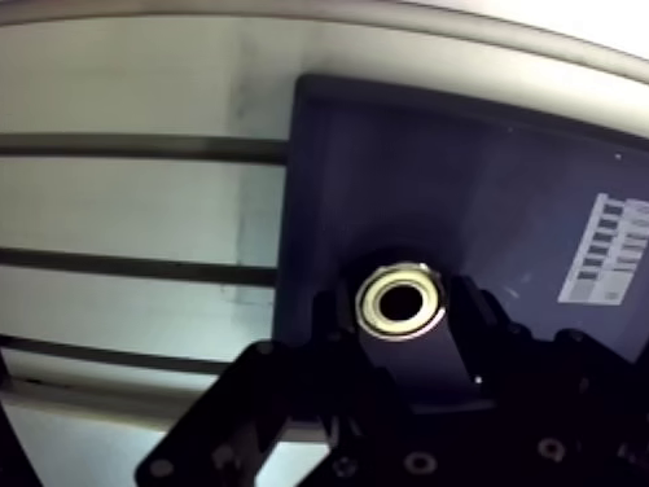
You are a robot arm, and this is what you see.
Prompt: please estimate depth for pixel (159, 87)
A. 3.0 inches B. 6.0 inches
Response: B.

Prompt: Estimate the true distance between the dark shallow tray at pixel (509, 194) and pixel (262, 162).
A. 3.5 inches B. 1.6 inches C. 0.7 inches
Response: A.

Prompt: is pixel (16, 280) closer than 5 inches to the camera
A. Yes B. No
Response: B.

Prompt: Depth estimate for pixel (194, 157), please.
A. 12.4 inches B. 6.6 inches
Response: B.

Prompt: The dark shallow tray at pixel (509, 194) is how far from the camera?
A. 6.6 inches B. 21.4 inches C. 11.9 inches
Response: A.

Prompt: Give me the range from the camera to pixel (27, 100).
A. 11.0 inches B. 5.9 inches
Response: B.

